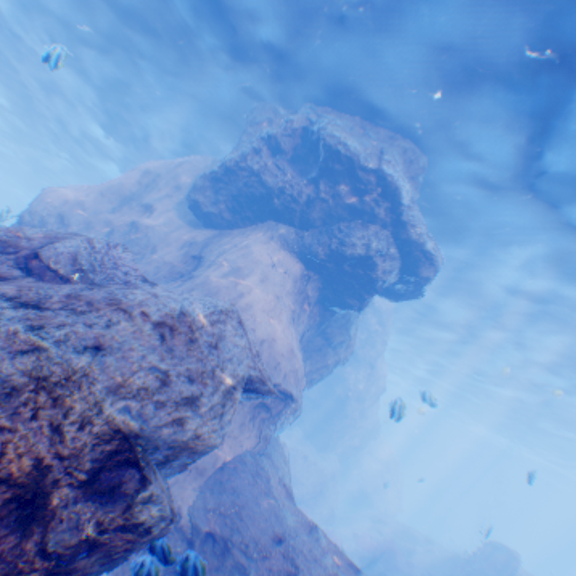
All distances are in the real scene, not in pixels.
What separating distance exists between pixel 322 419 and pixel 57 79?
22.1m

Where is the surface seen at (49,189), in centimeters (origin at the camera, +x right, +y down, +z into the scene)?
(-730, -305, 1552)

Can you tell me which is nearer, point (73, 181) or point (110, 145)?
point (110, 145)

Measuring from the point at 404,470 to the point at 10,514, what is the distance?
65099 mm

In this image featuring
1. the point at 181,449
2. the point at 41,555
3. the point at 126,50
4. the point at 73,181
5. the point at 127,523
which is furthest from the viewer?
the point at 73,181

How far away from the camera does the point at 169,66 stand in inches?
666

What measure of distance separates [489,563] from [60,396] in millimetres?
23827

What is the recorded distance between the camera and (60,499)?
149 inches

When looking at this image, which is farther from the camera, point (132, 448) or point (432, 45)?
point (432, 45)

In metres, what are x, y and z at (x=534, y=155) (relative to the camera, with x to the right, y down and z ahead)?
(6.07, -3.30, 12.58)

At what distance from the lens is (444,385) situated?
4474 centimetres

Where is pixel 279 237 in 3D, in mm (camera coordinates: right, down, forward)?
(-247, -1382, 13660)

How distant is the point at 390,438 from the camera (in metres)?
65.5

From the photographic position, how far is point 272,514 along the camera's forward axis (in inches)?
361

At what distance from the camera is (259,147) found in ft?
45.9

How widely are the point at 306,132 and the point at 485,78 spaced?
471 centimetres

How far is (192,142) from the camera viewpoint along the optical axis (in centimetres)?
2197

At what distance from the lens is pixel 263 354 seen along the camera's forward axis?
11230mm

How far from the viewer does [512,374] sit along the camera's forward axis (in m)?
31.5

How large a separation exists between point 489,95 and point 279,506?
9712 millimetres

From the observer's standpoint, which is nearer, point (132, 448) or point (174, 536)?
point (132, 448)

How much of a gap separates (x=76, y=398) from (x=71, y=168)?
37043 mm

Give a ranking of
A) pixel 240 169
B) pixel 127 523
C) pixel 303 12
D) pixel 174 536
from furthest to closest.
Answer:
pixel 240 169 > pixel 303 12 > pixel 174 536 > pixel 127 523
